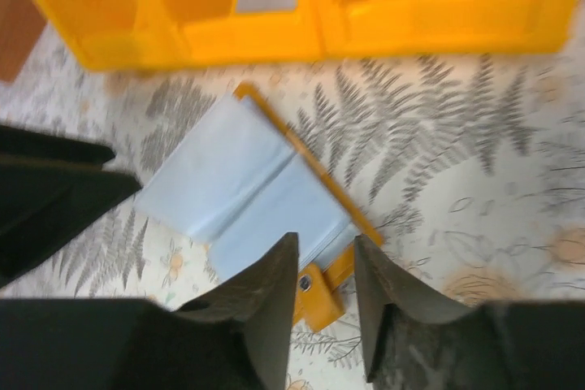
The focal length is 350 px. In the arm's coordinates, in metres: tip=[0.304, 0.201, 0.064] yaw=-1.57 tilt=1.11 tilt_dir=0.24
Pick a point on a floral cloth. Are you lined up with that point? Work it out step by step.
Floral cloth: at (495, 153)
Going straight down, the gripper lands at: (373, 247)
Error right in the picture ≈ 0.068 m
Error up in the picture ≈ 0.048 m
Picture right, in the arm's axes = (cos(yaw), sin(yaw)) = (cos(-1.57), sin(-1.57)) = (0.001, -1.000)
Picture up, in the arm's axes = (-sin(yaw), cos(yaw)) = (1.000, 0.001)
Move = error right × picture right + error up × picture up = 0.068 × (0.001, -1.000) + 0.048 × (1.000, 0.001) = (0.048, -0.068) m
New position = tip + move = (0.304, 0.201) + (0.048, -0.068) = (0.352, 0.133) m
Length of the move = √(0.048² + (-0.068)²) = 0.083 m
Lined up (within 0.02 m)? 0.083 ≥ 0.02, so no
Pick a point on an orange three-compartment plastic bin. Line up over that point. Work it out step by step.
Orange three-compartment plastic bin: at (124, 34)
Going straight down, the gripper lands at: (373, 247)
Error right in the picture ≈ -0.175 m
Error up in the picture ≈ 0.160 m
Picture right, in the arm's axes = (cos(yaw), sin(yaw)) = (cos(-1.57), sin(-1.57)) = (0.001, -1.000)
Picture up, in the arm's axes = (-sin(yaw), cos(yaw)) = (1.000, 0.001)
Move = error right × picture right + error up × picture up = -0.175 × (0.001, -1.000) + 0.160 × (1.000, 0.001) = (0.160, 0.175) m
New position = tip + move = (0.304, 0.201) + (0.160, 0.175) = (0.464, 0.376) m
Length of the move = √(0.160² + 0.175²) = 0.237 m
Lined up before the move (within 0.02 m)? 0.237 ≥ 0.02, so no
